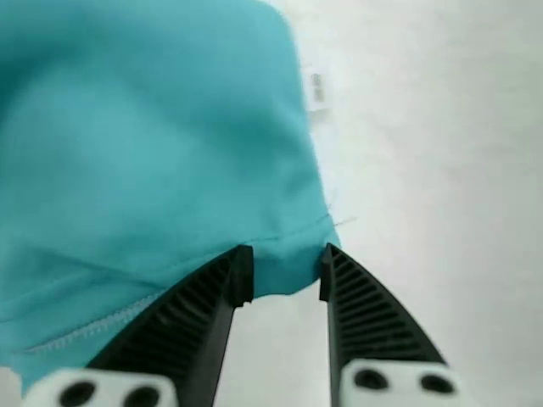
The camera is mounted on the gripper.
**Along the viewing direction, how far away is pixel [344, 346]? Use cm.**
8.7 cm

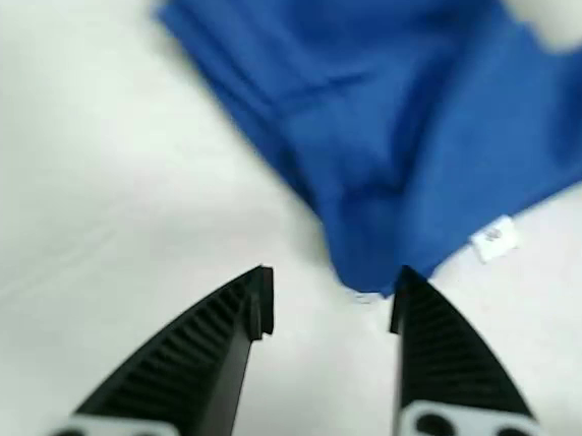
**Along the viewing direction, how far away is pixel [358, 354]? Use cm.**
19.9 cm

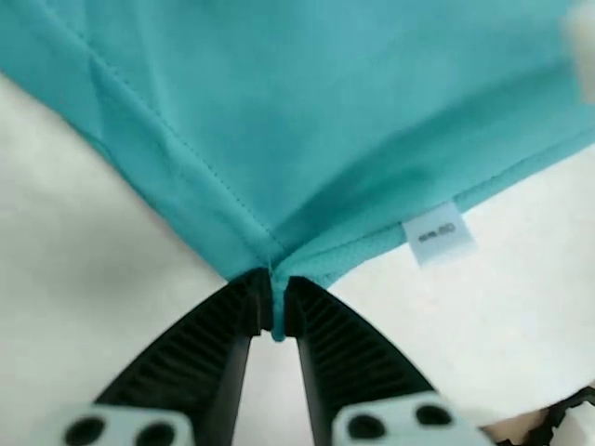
**Along the viewing direction, how far away is the teal shirt @ [308, 121]? Use cm.**
11.4 cm

